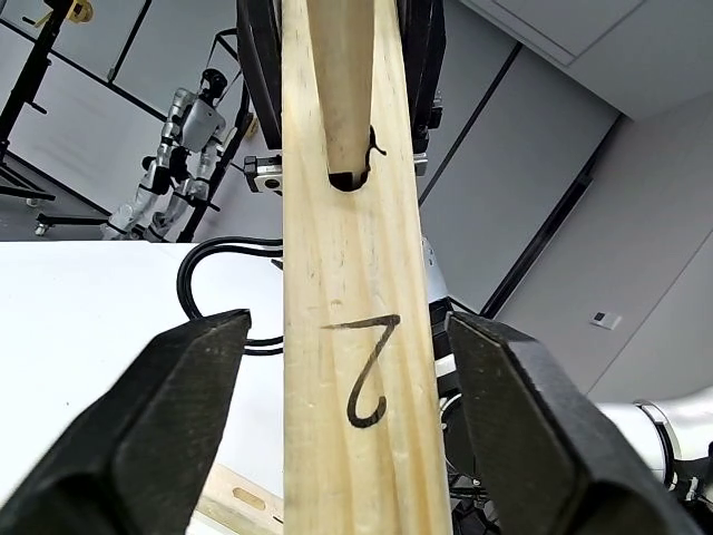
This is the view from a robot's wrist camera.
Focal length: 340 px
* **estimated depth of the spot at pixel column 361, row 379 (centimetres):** 9.2
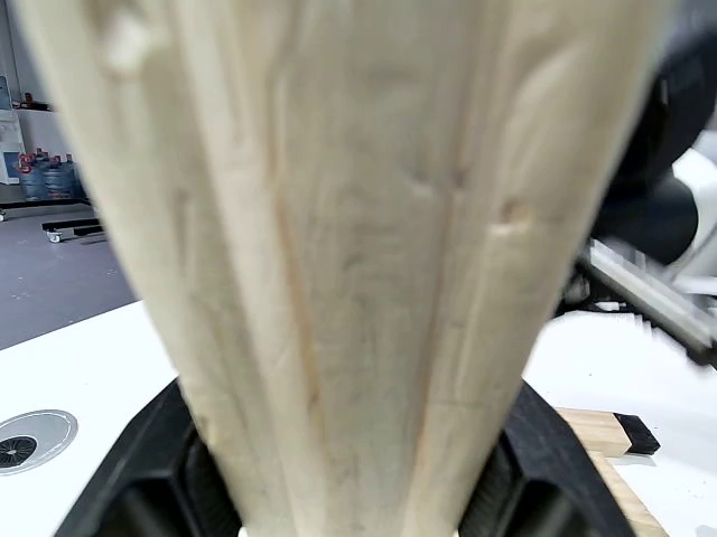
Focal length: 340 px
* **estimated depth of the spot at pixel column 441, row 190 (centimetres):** 4.1
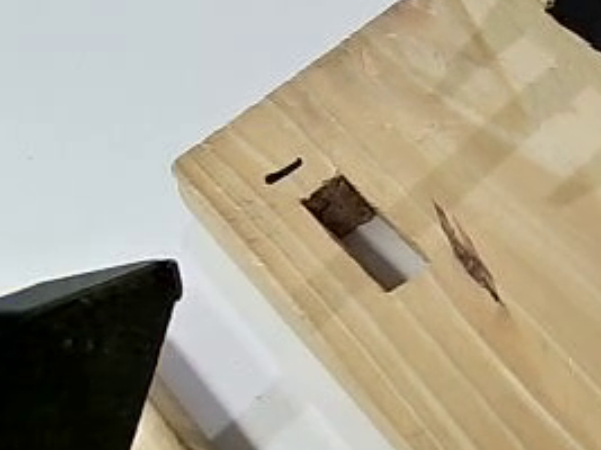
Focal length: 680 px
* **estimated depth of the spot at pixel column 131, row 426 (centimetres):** 9.1
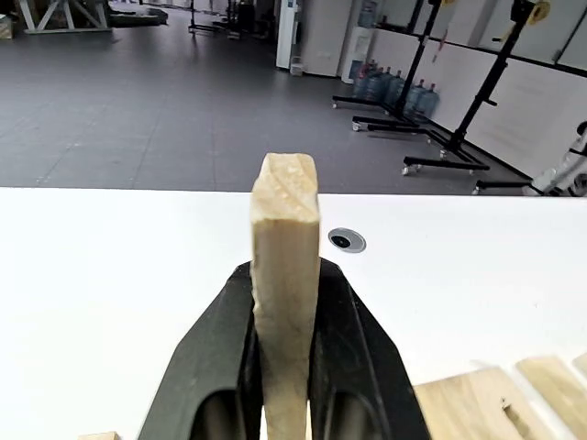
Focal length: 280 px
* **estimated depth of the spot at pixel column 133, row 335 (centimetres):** 26.3
